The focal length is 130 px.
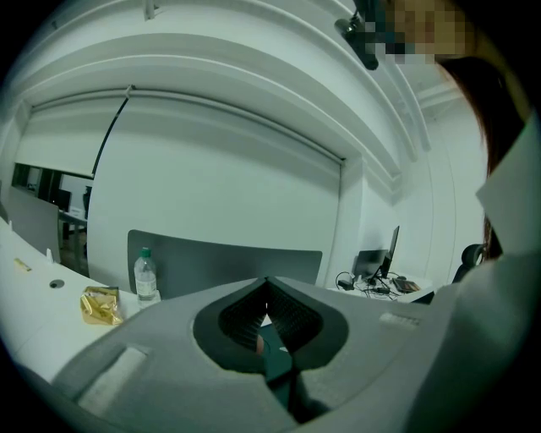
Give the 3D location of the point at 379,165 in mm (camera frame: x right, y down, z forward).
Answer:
(1309, -591, 1164)

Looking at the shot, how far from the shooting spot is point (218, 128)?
64.9cm

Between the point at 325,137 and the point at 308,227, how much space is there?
71.7cm

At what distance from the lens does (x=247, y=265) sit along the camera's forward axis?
45.8 cm

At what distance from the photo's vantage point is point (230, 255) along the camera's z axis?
431 mm

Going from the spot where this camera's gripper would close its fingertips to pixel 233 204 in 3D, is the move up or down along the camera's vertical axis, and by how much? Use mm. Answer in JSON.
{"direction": "up", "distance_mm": 116}

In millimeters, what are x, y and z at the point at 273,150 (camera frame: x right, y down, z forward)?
(31, -437, 796)

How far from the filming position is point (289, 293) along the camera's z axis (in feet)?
0.262

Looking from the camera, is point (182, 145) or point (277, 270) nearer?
point (277, 270)

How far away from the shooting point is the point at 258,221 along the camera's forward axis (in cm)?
75.8

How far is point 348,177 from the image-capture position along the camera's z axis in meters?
1.014

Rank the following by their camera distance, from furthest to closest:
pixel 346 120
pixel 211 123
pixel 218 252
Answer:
1. pixel 346 120
2. pixel 211 123
3. pixel 218 252

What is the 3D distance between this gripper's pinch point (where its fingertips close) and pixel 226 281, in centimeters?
40.5

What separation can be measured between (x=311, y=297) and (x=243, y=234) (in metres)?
0.675

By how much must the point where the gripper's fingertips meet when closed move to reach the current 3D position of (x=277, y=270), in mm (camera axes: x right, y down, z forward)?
(29, 179, 403)

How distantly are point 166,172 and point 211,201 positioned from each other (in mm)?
297

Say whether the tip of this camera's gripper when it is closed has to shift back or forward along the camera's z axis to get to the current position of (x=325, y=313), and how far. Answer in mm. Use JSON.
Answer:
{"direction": "back", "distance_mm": 57}

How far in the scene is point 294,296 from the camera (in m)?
0.075

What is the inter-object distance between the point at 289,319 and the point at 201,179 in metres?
0.715

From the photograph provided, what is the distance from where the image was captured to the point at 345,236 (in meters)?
0.956

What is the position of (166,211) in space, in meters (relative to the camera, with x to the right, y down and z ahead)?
(-0.527, -0.018, 0.551)

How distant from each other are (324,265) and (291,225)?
0.514m

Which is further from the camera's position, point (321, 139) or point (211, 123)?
point (321, 139)

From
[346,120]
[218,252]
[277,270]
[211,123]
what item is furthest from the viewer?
[346,120]

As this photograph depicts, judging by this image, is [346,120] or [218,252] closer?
[218,252]

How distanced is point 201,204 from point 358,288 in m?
1.130

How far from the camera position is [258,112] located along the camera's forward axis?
72.0 cm
